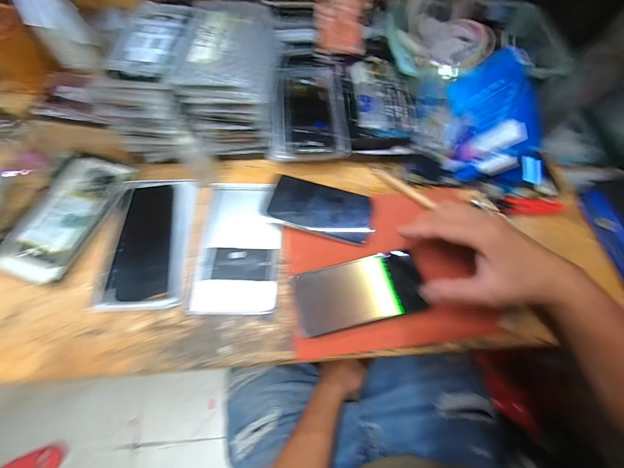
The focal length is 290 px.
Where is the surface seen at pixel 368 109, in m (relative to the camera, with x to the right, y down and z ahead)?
(0.083, -0.183, 0.420)

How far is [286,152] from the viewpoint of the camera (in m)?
0.402

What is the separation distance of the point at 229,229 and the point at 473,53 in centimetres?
45.6

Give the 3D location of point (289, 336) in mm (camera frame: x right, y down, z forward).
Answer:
(-26, 119, 333)

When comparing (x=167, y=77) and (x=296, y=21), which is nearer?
(x=167, y=77)

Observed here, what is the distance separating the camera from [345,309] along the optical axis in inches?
13.20

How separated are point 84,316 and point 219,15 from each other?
41.7 cm

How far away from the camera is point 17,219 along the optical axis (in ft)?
1.280

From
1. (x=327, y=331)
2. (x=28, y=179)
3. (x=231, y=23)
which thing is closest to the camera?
(x=327, y=331)

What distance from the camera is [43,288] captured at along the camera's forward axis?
1.147ft

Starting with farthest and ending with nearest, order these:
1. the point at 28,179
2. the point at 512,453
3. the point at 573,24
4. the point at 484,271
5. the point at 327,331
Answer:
the point at 512,453 → the point at 573,24 → the point at 28,179 → the point at 327,331 → the point at 484,271

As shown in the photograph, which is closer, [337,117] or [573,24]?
[337,117]

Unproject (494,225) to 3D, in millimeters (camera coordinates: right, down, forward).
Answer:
(176, -8, 277)

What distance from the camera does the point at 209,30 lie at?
35.4 centimetres

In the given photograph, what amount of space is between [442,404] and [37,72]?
2.889 feet

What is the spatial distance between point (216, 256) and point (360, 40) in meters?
0.400

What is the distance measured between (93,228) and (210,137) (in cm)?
20.0

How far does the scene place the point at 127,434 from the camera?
33.91 inches

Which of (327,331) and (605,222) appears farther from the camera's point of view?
(605,222)

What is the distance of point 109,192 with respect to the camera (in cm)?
40.6

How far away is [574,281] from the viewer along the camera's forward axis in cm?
27.7

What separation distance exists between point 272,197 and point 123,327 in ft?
0.783

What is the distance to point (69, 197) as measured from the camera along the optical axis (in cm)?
40.6
